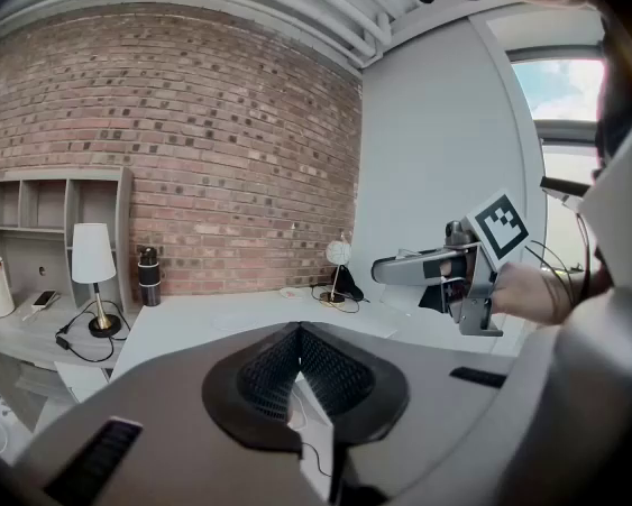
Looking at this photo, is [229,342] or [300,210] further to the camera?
[300,210]

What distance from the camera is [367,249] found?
4.051 ft

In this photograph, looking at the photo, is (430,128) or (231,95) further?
(430,128)

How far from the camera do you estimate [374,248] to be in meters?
1.192

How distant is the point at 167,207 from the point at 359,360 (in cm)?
89.5

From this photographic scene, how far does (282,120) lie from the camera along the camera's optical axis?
808 mm

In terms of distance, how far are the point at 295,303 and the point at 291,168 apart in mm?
764

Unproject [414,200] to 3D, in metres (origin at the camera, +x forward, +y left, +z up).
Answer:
(0.967, -0.622, 0.320)

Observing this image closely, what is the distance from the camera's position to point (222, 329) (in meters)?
0.559

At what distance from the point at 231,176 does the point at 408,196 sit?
104.4cm

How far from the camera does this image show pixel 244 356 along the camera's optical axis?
6.7 centimetres

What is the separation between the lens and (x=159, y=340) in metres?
0.392

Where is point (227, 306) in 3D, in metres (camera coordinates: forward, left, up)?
(0.719, 0.411, -0.260)

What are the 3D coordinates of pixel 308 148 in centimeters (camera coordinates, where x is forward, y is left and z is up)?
(94.6, 3.9, 64.9)

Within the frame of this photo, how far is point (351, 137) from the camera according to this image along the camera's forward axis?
1.138 m

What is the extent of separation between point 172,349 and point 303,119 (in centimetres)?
130.5

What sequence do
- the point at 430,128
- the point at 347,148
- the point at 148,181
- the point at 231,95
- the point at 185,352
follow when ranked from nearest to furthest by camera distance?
the point at 185,352 < the point at 148,181 < the point at 231,95 < the point at 430,128 < the point at 347,148

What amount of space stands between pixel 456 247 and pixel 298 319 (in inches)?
27.38

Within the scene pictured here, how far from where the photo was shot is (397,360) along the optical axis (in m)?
0.067

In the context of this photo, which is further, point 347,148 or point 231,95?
point 347,148

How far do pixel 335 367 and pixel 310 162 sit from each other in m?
1.093

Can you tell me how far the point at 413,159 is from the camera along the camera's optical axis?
942 mm

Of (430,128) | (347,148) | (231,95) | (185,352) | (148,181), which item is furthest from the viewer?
(347,148)
